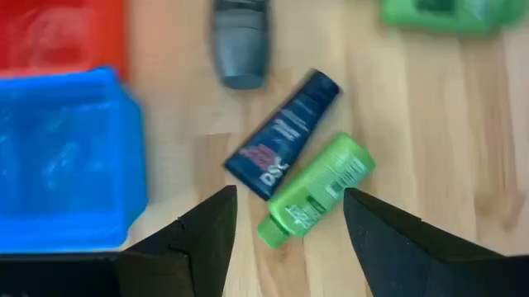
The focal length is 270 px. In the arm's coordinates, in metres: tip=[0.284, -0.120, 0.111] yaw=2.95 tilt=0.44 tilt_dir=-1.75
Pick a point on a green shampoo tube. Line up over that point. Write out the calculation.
Green shampoo tube: at (342, 165)
Spot straight below the gripper: (281, 187)
Offset right in the image ≈ 0.045 m
Offset up in the image ≈ 0.017 m
Image right, in the arm's axes = (cos(yaw), sin(yaw)) = (cos(2.95), sin(2.95)) = (-0.982, 0.190)
Image up, in the arm's axes = (-sin(yaw), cos(yaw)) = (-0.190, -0.982)
Move = offset right × image right + offset up × image up = 0.045 × (-0.982, 0.190) + 0.017 × (-0.190, -0.982) = (-0.047, -0.008) m
Target = tip + move = (0.284, -0.120) + (-0.047, -0.008) = (0.237, -0.128) m
Distance to move = √((-0.047)² + (-0.008)²) = 0.048 m
Lined up to begin with (within 0.02 m)? 0.048 ≥ 0.02, so no
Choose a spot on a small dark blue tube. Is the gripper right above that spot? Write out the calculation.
Small dark blue tube: at (259, 163)
Spot straight below the gripper: (281, 187)
Offset right in the image ≈ -0.017 m
Offset up in the image ≈ 0.019 m
Image right, in the arm's axes = (cos(yaw), sin(yaw)) = (cos(2.95), sin(2.95)) = (-0.982, 0.190)
Image up, in the arm's axes = (-sin(yaw), cos(yaw)) = (-0.190, -0.982)
Move = offset right × image right + offset up × image up = -0.017 × (-0.982, 0.190) + 0.019 × (-0.190, -0.982) = (0.013, -0.022) m
Target = tip + move = (0.284, -0.120) + (0.013, -0.022) = (0.297, -0.142) m
Distance to move = √(0.013² + (-0.022)²) = 0.026 m
Lined up (within 0.02 m)? 0.026 ≥ 0.02, so no
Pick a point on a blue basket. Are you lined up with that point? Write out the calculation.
Blue basket: at (74, 192)
Spot straight below the gripper: (281, 187)
Offset right in the image ≈ -0.188 m
Offset up in the image ≈ -0.005 m
Image right, in the arm's axes = (cos(yaw), sin(yaw)) = (cos(2.95), sin(2.95)) = (-0.982, 0.190)
Image up, in the arm's axes = (-sin(yaw), cos(yaw)) = (-0.190, -0.982)
Move = offset right × image right + offset up × image up = -0.188 × (-0.982, 0.190) + (-0.005) × (-0.190, -0.982) = (0.186, -0.031) m
Target = tip + move = (0.284, -0.120) + (0.186, -0.031) = (0.470, -0.151) m
Distance to move = √(0.186² + (-0.031)²) = 0.189 m
Lined up (within 0.02 m)? 0.189 ≥ 0.02, so no
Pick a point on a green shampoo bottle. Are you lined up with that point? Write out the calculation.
Green shampoo bottle: at (467, 16)
Spot straight below the gripper: (281, 187)
Offset right in the image ≈ 0.142 m
Offset up in the image ≈ 0.129 m
Image right, in the arm's axes = (cos(yaw), sin(yaw)) = (cos(2.95), sin(2.95)) = (-0.982, 0.190)
Image up, in the arm's axes = (-sin(yaw), cos(yaw)) = (-0.190, -0.982)
Move = offset right × image right + offset up × image up = 0.142 × (-0.982, 0.190) + 0.129 × (-0.190, -0.982) = (-0.164, -0.100) m
Target = tip + move = (0.284, -0.120) + (-0.164, -0.100) = (0.120, -0.220) m
Distance to move = √((-0.164)² + (-0.100)²) = 0.192 m
Lined up (within 0.02 m)? 0.192 ≥ 0.02, so no
